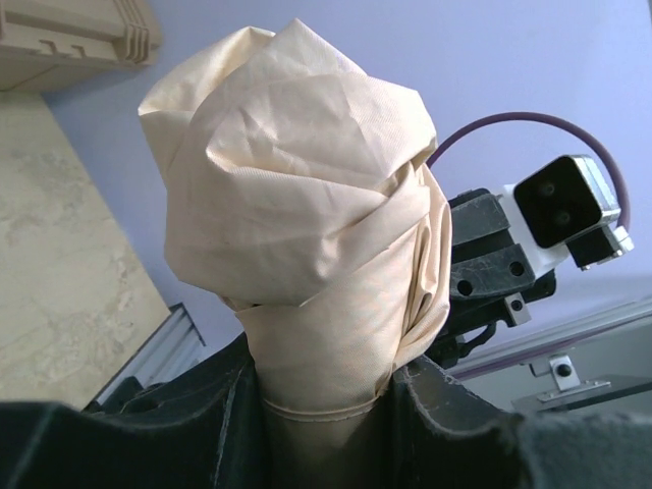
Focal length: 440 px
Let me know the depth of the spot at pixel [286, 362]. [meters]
0.088m.

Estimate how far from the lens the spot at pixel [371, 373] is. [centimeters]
9.0cm.

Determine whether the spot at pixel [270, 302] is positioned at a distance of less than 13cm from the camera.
Yes.

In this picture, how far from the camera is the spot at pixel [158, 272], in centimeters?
82.1cm.

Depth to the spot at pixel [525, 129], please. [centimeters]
68.3cm.

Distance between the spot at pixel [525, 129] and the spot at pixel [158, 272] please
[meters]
0.683m.

